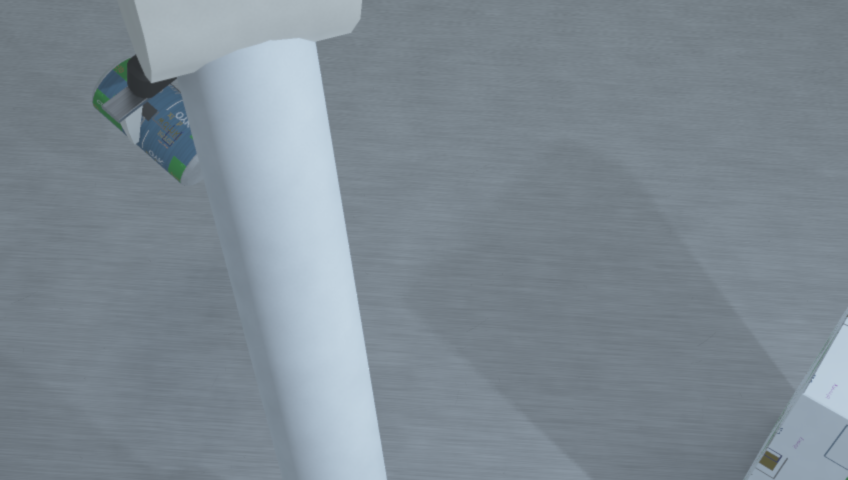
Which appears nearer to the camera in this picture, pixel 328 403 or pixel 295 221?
pixel 295 221

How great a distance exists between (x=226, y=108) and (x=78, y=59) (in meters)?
0.94

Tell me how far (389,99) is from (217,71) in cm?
81.0

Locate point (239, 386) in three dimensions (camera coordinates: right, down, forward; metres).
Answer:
(-0.177, 0.141, 0.850)

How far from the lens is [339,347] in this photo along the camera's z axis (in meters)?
0.44

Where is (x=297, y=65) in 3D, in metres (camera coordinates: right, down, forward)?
(-0.051, -0.070, 0.357)

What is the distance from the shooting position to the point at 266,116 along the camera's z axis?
35.9cm

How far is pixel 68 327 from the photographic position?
0.89 meters

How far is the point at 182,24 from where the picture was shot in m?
0.32

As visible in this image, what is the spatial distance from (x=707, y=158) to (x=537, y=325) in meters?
0.35

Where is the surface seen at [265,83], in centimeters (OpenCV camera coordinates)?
(-6.3, -6.2, 35.1)

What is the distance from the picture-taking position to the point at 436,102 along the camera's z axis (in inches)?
45.10

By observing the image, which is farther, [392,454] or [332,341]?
[392,454]

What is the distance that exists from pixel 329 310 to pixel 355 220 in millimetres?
582

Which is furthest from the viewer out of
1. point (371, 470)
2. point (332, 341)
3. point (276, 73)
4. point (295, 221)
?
point (371, 470)

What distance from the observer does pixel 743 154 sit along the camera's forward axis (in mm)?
1094

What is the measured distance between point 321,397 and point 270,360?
3.3 cm

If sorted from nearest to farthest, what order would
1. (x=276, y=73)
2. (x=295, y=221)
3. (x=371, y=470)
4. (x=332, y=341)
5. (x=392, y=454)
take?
(x=276, y=73)
(x=295, y=221)
(x=332, y=341)
(x=371, y=470)
(x=392, y=454)

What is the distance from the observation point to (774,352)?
2.932 ft

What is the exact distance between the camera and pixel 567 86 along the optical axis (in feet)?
3.86

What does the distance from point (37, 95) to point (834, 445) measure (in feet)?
3.28

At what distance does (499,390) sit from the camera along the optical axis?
855mm
